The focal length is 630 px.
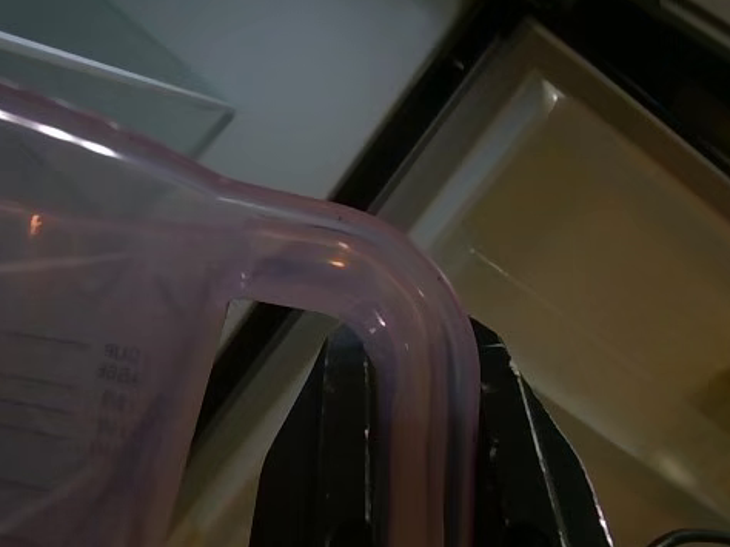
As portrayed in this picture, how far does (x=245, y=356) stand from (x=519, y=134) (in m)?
0.295

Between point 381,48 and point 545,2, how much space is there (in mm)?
134

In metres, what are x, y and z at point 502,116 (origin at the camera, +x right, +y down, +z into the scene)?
(0.111, -0.127, 0.505)

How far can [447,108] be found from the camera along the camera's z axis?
0.510 m

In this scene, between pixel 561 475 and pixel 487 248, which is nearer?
pixel 561 475

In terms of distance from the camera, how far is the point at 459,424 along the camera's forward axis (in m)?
0.078

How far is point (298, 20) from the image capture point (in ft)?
1.736

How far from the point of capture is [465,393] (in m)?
0.079

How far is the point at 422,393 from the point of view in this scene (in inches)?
3.15

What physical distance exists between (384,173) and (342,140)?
4.6 cm

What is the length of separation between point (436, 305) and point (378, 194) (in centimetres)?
45.1

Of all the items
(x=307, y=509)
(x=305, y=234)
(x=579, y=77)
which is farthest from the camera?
(x=579, y=77)

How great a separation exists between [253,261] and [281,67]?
0.482 m

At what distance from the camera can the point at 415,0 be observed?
1.652 ft

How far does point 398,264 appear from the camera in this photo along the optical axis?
3.38 inches

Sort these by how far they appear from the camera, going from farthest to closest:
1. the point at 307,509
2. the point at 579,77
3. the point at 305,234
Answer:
the point at 579,77 → the point at 305,234 → the point at 307,509

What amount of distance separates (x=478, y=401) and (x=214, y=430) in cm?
51.2

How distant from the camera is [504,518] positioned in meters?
0.066

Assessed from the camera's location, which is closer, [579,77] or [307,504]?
[307,504]

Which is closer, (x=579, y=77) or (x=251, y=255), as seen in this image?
(x=251, y=255)

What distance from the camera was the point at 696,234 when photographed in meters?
0.529

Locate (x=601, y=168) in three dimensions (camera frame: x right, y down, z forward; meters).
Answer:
(0.197, -0.088, 0.521)

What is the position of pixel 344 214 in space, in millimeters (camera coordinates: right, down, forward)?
(-3, -8, 90)
